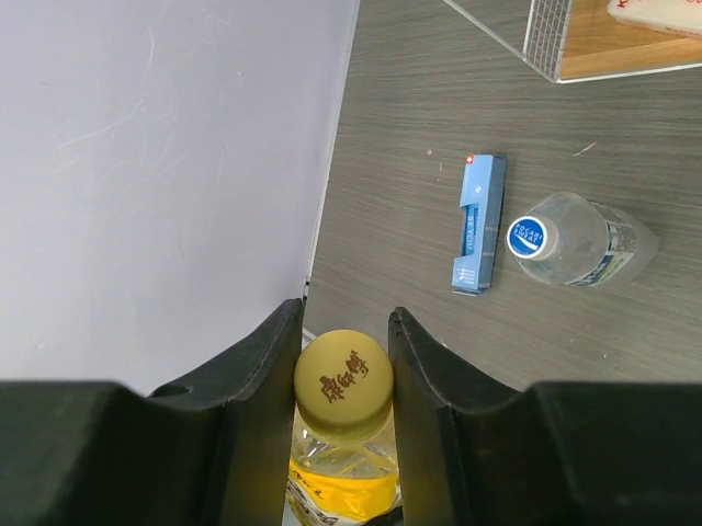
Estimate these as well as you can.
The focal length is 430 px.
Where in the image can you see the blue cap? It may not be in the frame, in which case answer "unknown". (527, 236)
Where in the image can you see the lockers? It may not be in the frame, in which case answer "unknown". unknown
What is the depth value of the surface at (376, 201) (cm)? ~68.0 centimeters.
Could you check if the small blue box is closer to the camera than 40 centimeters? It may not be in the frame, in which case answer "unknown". Nope.
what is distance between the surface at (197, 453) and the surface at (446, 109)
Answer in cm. ~59.3 centimeters.
